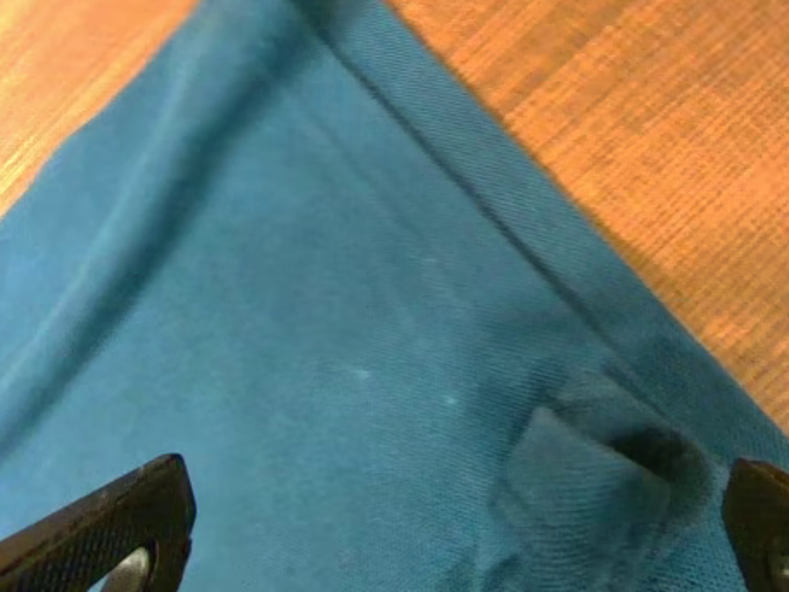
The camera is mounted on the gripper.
Q: By how much should the gripper move forward to bring its tips level with the dark blue garment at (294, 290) (centimetres)? Round it. Return JSON.
A: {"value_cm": 8}
Q: Determine if the dark blue garment is positioned left of the end effector. Return JSON.
A: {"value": true}
